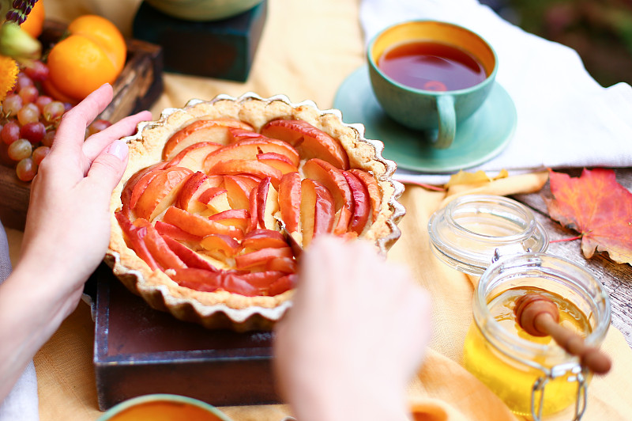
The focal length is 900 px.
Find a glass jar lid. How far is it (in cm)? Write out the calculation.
Location: (483, 231)
Opposite edges: (430, 236), (543, 228)
Size in pixels = √((543 - 430)² + (236 - 228)²) = 113 px
Real size ≈ 9.0 cm
Depth = focal length × real size / size in pixels = 900 × 9.0 / 113 = 71.7 cm
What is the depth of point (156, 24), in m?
0.836
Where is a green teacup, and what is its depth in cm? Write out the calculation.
Location: (431, 76)
Opposite edges: (366, 52), (487, 95)
Size in pixels = √((487 - 366)² + (95 - 52)²) = 128 px
Real size ≈ 11.2 cm
Depth = focal length × real size / size in pixels = 900 × 11.2 / 128 = 78.8 cm
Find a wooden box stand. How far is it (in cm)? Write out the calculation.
Location: (173, 354)
Opposite edges: (95, 330), (272, 384)
Size in pixels = √((272 - 95)² + (384 - 330)²) = 185 px
Real size ≈ 12.2 cm
Depth = focal length × real size / size in pixels = 900 × 12.2 / 185 = 59.4 cm
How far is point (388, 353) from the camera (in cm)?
49.6
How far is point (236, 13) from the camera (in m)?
0.843
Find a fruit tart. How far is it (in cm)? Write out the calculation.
Location: (243, 205)
Opposite edges: (106, 257), (381, 155)
Size in pixels = √((381 - 106)² + (257 - 155)²) = 293 px
Real size ≈ 21.3 cm
Depth = focal length × real size / size in pixels = 900 × 21.3 / 293 = 65.4 cm
